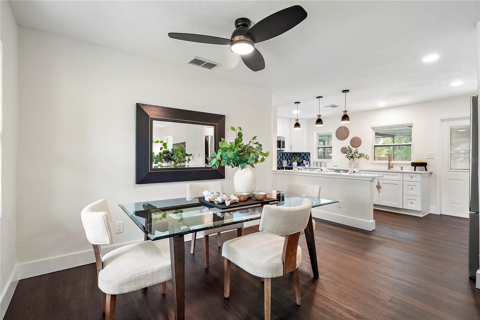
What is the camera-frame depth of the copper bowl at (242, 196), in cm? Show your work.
Edge pixels: (234, 195), (250, 195)
Actual size parallel to the image plane ≈ 14.9 cm
Apparent size = 250 − 234 = 16 px
Focal length ≈ 230 px
Depth = focal length × actual size / apparent size = 230 × 14.9 / 16 = 214.2 cm
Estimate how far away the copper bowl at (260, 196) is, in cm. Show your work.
Edge pixels: (252, 195), (267, 196)
Actual size parallel to the image plane ≈ 13.6 cm
Apparent size = √((267 − 252)² + (196 − 195)²) = 15 px
Depth = focal length × actual size / apparent size = 230 × 13.6 / 15 = 208.5 cm
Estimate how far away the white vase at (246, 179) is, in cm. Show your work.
Edge pixels: (246, 165), (246, 192)
Actual size parallel to the image plane ≈ 26.3 cm
Apparent size = 192 − 165 = 27 px
Depth = focal length × actual size / apparent size = 230 × 26.3 / 27 = 224.0 cm
